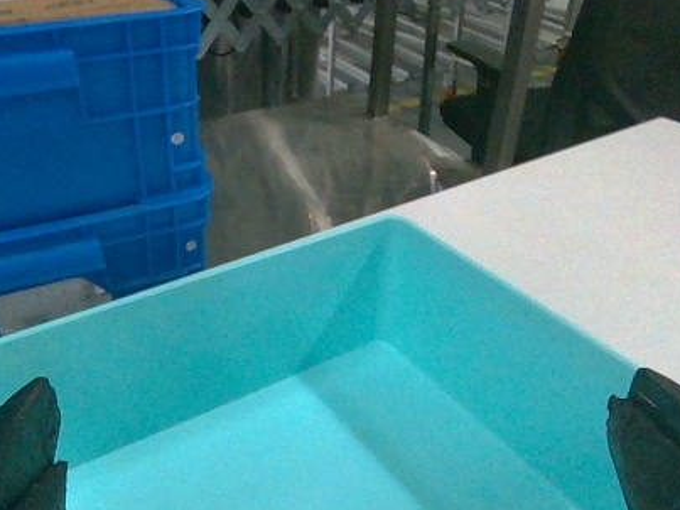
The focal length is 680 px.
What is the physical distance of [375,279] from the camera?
465 mm

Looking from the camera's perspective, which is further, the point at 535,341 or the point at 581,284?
the point at 581,284

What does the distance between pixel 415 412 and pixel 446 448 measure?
31 millimetres

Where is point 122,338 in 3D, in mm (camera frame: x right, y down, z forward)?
(-118, 46, 365)

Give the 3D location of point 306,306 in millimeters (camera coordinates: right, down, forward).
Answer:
(-22, 33, 437)

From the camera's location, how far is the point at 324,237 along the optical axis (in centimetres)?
42.7

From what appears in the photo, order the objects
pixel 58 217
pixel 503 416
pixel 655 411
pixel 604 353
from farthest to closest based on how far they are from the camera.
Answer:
pixel 58 217, pixel 503 416, pixel 604 353, pixel 655 411

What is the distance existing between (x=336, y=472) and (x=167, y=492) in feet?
0.314

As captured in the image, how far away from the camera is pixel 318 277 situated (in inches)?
17.05

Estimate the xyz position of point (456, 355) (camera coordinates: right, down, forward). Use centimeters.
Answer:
(7.2, 6.3, 43.8)

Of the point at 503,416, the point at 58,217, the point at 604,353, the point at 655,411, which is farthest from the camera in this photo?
the point at 58,217

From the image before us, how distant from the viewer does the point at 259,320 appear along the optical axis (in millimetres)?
419

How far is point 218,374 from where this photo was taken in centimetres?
41.7

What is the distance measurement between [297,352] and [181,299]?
10.2cm

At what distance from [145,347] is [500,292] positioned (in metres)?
0.201

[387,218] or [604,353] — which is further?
[387,218]

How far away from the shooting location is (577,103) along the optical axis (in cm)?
133.4

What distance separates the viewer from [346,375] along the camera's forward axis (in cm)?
46.1

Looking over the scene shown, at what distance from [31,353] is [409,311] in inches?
9.40

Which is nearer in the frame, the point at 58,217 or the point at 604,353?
the point at 604,353

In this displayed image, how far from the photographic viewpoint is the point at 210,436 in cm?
41.1

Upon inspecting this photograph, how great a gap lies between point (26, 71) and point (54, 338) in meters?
0.216

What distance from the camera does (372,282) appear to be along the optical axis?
46.4 cm
